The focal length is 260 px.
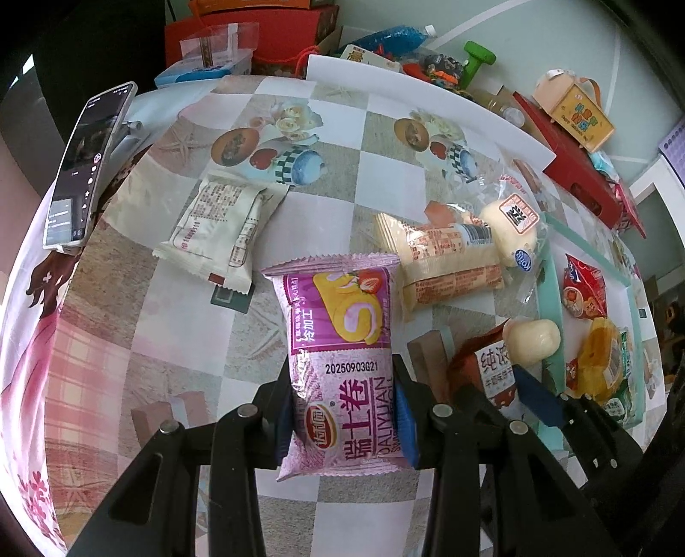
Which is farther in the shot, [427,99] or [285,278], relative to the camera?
[427,99]

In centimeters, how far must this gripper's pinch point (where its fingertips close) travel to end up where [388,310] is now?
4.2

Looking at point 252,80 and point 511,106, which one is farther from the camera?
point 511,106

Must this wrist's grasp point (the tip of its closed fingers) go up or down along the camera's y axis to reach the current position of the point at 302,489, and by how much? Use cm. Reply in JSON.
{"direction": "down", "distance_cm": 7.4}

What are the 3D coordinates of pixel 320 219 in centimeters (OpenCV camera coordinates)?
(-1.4, -5.2, 17.6)

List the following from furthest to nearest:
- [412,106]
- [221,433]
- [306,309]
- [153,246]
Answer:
[412,106]
[153,246]
[306,309]
[221,433]

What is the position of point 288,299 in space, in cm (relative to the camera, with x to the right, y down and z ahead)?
(-2.1, 0.2, 10.4)

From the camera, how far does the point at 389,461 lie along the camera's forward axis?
3.49 inches

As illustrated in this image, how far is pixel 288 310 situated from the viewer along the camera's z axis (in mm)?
103

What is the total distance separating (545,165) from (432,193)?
0.30 metres

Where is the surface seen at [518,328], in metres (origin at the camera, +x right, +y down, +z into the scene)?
(0.138, 0.026, 0.171)

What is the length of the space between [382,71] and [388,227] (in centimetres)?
26.0

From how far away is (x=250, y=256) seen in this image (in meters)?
0.14

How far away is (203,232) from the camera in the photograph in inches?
5.36

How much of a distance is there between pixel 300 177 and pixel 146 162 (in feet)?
0.41

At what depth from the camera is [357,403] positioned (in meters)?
0.09

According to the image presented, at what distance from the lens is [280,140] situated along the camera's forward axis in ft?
0.64

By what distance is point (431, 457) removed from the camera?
2.56 inches

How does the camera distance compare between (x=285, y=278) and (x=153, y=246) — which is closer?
(x=285, y=278)

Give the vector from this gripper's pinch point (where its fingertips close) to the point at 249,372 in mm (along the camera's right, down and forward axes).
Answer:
(-50, 8, 5)

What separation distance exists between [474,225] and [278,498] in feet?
0.68

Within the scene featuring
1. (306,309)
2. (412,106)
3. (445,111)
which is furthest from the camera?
(445,111)

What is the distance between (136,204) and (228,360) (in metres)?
0.12

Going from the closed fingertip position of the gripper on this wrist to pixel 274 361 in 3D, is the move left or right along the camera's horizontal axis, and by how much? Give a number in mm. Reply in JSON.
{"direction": "left", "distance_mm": 37}

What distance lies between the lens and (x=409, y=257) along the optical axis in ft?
0.47

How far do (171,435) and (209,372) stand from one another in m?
0.07

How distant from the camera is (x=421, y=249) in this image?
14.1 centimetres
